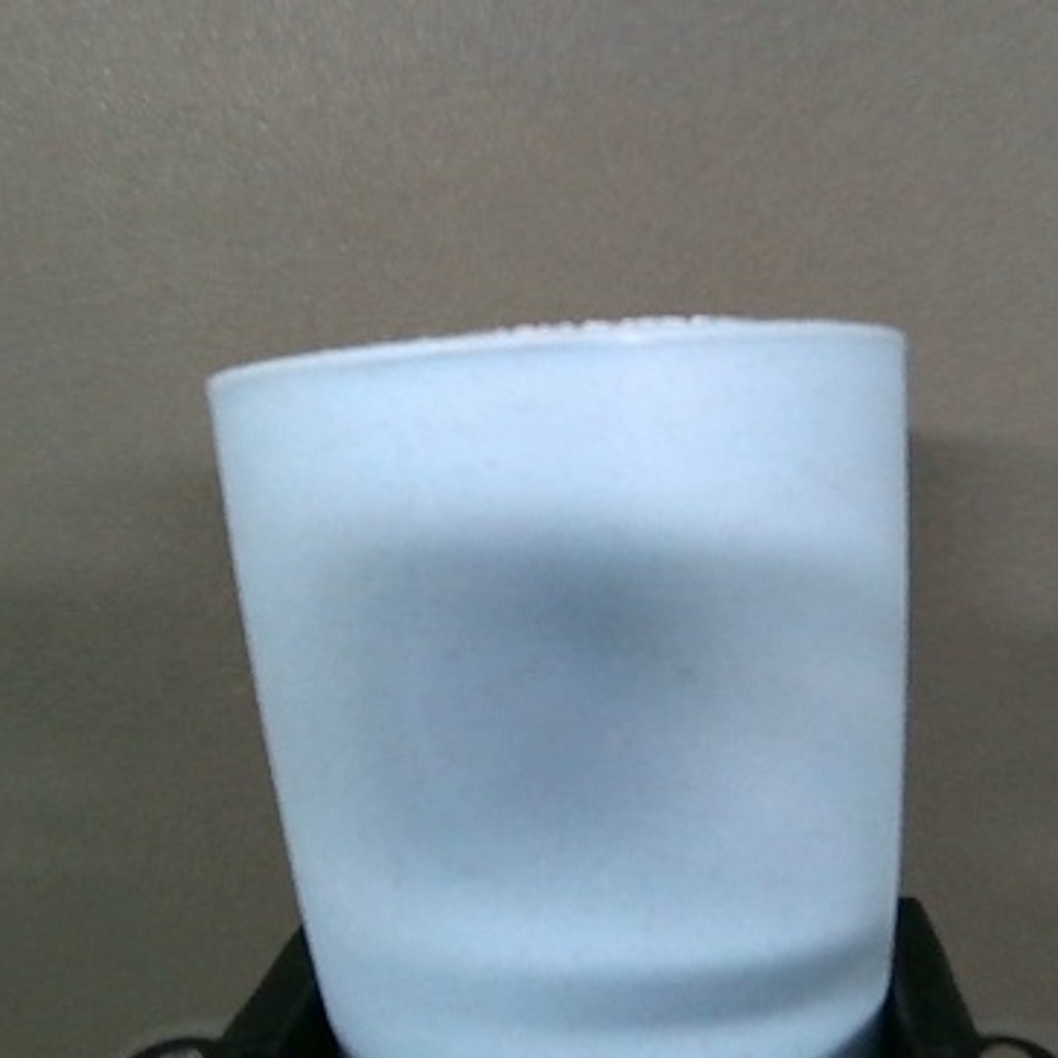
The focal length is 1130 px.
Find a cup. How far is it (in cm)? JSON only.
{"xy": [569, 575], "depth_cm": 10.3}
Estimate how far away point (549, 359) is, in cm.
9.8
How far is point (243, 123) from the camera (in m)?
0.182
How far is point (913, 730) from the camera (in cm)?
20.2
